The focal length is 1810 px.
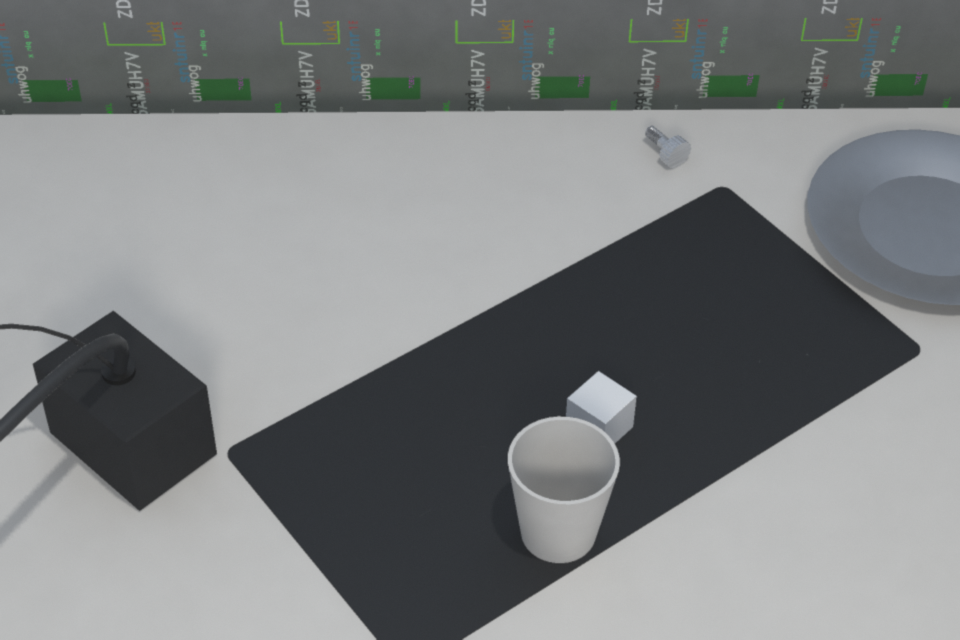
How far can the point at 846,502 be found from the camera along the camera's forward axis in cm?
141.4

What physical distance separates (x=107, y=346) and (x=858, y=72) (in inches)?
34.51

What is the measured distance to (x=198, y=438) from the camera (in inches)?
55.35

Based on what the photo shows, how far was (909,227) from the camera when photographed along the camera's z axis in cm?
161.9

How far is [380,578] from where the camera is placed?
53.51 inches

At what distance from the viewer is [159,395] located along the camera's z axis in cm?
136.7

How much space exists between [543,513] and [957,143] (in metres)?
0.619

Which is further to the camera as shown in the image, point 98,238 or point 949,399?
point 98,238

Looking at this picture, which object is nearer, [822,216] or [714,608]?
[714,608]

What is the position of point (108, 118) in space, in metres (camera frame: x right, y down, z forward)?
(-0.352, -0.191, 1.715)

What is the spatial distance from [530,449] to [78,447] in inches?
14.11

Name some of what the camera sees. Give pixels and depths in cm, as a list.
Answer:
- cube (603, 406): 142.6 cm
- cup (561, 475): 138.6 cm

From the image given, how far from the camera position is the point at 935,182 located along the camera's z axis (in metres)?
1.659

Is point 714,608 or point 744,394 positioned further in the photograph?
point 744,394

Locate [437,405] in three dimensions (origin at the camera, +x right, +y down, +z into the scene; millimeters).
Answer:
(-35, 70, 1476)

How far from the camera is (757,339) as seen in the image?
5.018 feet

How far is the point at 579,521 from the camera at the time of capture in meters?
1.322

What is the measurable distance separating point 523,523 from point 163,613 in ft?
0.901
